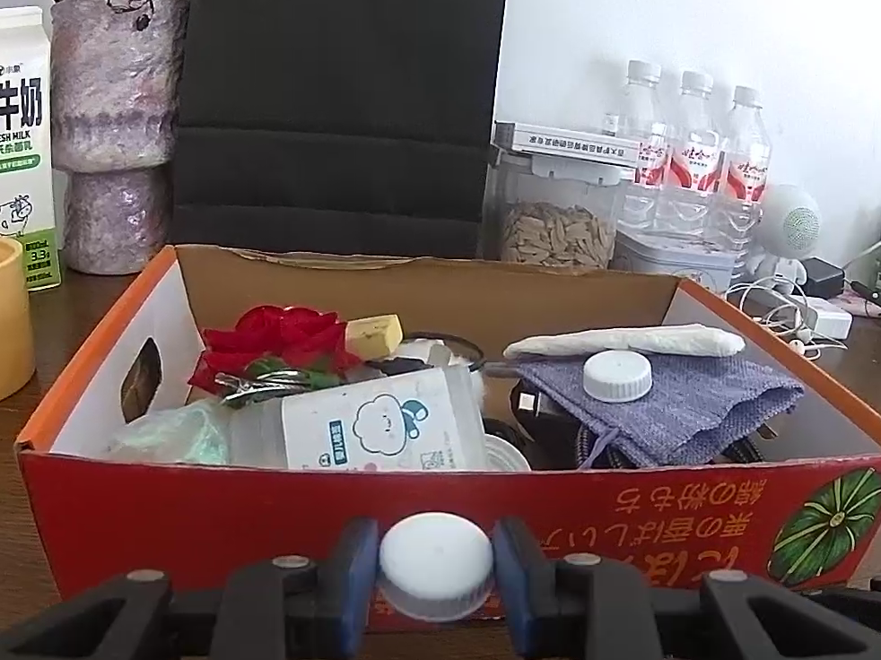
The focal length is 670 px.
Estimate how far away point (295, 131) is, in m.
0.503
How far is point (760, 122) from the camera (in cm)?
61.2
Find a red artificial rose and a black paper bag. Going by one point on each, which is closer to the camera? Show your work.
Red artificial rose: pixel (299, 337), depth ≈ 22.5 cm
Black paper bag: pixel (344, 30), depth ≈ 47.5 cm
Comparison: 22.5 < 47.5
Closer: red artificial rose
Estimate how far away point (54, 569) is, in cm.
18.4
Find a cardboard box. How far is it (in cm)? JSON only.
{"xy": [827, 479], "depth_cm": 21.5}
